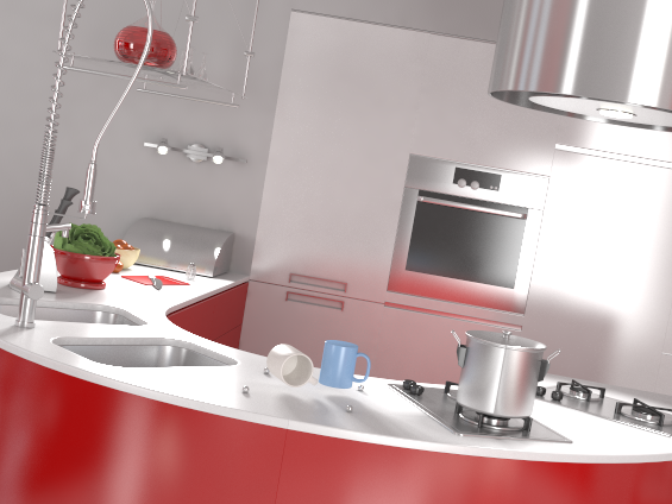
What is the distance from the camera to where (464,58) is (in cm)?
445

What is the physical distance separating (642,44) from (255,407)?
3.75ft

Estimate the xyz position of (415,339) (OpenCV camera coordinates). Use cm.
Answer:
(35, 38, 454)

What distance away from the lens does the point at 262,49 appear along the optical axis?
14.9 feet

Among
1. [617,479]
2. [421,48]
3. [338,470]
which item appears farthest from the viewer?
[421,48]

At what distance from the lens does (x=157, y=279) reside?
3.92m

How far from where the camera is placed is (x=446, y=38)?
445cm

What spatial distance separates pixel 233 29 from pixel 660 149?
187 centimetres

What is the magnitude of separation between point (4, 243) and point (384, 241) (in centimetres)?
169

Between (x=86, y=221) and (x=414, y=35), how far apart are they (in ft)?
5.39

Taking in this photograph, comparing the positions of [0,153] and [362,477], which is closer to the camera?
[362,477]

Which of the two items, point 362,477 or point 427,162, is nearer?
point 362,477

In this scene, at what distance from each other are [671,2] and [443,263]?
233cm

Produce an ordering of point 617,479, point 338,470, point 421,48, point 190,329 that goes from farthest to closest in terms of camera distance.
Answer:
point 421,48
point 190,329
point 617,479
point 338,470

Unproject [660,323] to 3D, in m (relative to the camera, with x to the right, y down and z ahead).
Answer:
(1.38, 0.30, 4.41)

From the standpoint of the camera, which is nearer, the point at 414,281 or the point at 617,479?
the point at 617,479

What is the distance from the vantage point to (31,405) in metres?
2.41

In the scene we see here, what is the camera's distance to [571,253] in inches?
175

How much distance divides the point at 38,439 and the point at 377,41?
2611mm

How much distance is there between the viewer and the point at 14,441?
96.4 inches

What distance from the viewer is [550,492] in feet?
7.41

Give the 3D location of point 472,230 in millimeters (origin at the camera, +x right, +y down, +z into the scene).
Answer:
(584, -93, 4484)

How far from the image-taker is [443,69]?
4.46 m
